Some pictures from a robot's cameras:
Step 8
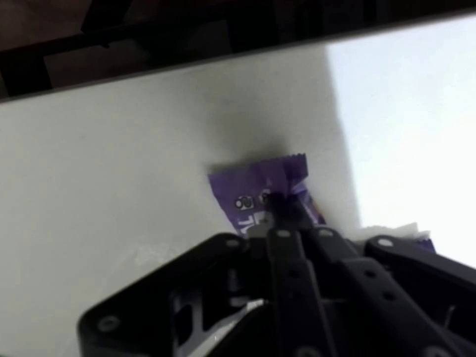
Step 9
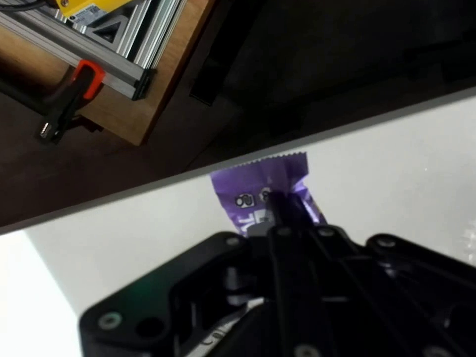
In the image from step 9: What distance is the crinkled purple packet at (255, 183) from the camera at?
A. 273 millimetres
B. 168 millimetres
B.
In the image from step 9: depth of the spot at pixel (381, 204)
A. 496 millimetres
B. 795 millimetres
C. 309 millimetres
C.
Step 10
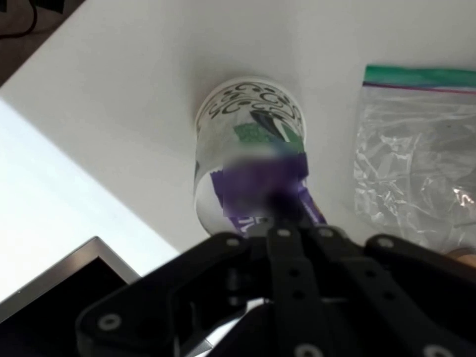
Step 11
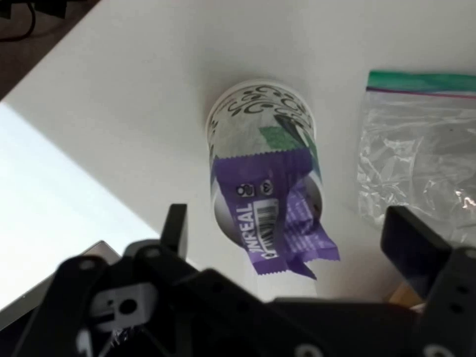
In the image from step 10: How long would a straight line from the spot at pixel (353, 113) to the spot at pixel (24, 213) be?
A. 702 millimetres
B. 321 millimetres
B.
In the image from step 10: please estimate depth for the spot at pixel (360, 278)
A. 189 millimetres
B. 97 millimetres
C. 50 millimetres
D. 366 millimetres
B.
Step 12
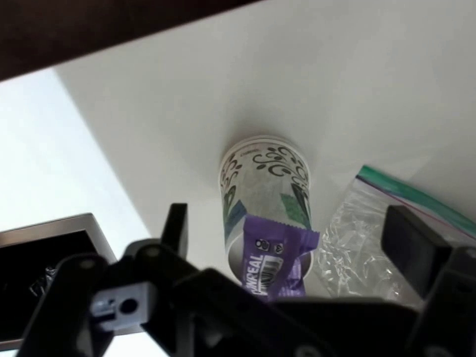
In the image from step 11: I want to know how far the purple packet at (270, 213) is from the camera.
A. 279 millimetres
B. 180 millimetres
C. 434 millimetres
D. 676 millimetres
B.
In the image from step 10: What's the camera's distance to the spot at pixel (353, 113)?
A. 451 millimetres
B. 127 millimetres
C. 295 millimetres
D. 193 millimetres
C.
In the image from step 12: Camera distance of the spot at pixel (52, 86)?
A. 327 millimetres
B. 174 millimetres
A.
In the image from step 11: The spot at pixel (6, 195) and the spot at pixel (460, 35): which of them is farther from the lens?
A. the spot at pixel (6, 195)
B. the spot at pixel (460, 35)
A.
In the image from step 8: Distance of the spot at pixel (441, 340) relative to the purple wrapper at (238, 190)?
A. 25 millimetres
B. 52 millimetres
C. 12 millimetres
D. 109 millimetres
D.
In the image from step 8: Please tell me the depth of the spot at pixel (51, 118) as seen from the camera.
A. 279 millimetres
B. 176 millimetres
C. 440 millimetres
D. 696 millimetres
B.
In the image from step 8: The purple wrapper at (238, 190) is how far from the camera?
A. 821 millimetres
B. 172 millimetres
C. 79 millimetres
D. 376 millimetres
B.
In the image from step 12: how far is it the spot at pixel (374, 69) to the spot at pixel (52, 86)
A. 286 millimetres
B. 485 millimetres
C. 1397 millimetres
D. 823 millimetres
A.
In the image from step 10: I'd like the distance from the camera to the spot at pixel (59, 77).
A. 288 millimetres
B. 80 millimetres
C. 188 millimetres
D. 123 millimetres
A.
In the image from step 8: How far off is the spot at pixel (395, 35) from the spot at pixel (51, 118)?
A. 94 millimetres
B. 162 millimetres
B.
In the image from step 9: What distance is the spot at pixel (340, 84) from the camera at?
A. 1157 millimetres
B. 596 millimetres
A.
